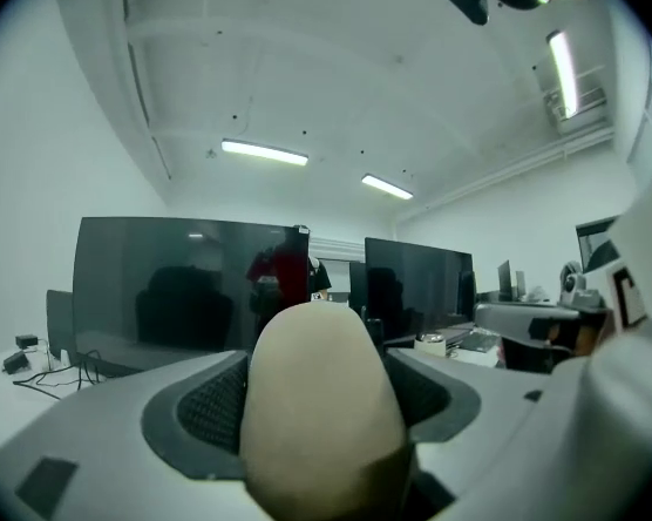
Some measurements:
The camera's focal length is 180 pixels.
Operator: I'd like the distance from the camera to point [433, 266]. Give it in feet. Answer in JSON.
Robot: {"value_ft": 1.9}
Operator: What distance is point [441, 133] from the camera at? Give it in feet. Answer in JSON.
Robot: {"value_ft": 7.4}
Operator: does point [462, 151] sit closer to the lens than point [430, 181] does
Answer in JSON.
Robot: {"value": true}
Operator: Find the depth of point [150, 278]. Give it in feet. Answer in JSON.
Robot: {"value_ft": 0.9}
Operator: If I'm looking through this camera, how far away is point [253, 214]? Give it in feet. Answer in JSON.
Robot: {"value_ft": 10.7}
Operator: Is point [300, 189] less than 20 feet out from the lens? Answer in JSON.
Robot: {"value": true}
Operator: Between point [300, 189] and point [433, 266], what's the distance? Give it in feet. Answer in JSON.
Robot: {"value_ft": 12.0}
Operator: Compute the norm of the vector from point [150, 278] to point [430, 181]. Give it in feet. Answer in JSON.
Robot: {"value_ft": 15.0}
